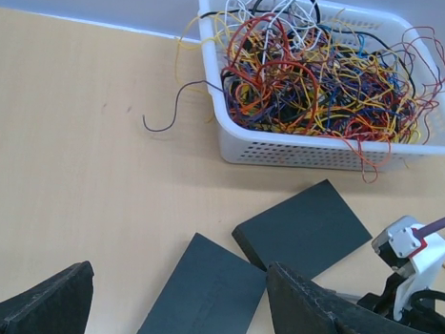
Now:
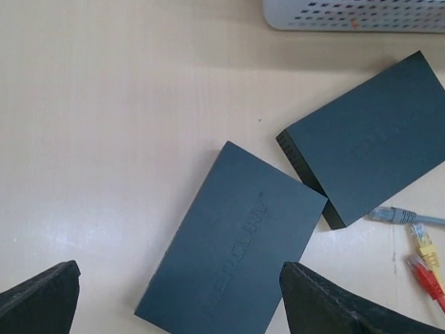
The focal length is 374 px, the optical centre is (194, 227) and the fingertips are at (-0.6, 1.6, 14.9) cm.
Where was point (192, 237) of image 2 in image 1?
[169, 300]
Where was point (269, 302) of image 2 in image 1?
out of view
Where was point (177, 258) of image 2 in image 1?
[158, 316]
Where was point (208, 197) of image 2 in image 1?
[182, 271]
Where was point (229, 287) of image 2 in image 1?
out of view
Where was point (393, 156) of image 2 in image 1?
[315, 246]
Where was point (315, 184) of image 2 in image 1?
[260, 264]
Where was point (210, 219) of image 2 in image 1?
[183, 287]
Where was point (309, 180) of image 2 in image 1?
[255, 262]
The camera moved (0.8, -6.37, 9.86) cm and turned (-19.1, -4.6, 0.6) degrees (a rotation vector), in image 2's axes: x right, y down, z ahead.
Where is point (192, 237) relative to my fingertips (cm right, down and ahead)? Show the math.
In image 1: (169, 300)
Lens distortion: small
Without the rotation = (169, 300) rotated by (19.1, 4.6, -0.6) degrees = (200, 174)
Disparity in y = 174 - 237 = -63 px
Pixels from centre = 174 - 227 = -53 px
Depth = (focal length × move down - pixels from centre × move ahead) / disparity = (374 × (-6.37) - (-53) × 9.86) / (-63) = (-2382.38 - (-522.58)) / (-63) = -1859.8 / (-63) = 29.5 cm
Right of the camera = (x - centre x) × depth / focal length = (192 - 194) × 29.5 / 374 = -0.2 cm
Down from the camera = (y - centre y) × depth / focal length = (237 - 227) × 29.5 / 374 = 0.8 cm
Offset = (right, down, depth) - fingertips = (-0.2, 0.8, 29.5) - (-0.6, 1.6, 14.9) = (0.4, -0.8, 14.6) cm
Between the fingers? no
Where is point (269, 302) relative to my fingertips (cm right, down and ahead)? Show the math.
In image 1: out of view, so can't triangulate
Depth ≈ 29.8 cm
Right of the camera = (x - centre x) × depth / focal length = (269 - 194) × 29.8 / 374 = 6.0 cm
Down from the camera = (y - centre y) × depth / focal length = (302 - 227) × 29.8 / 374 = 6.0 cm
Offset = (right, down, depth) - fingertips = (6.0, 6.0, 29.8) - (-0.6, 1.6, 14.9) = (6.6, 4.4, 14.9) cm
Between the fingers? no
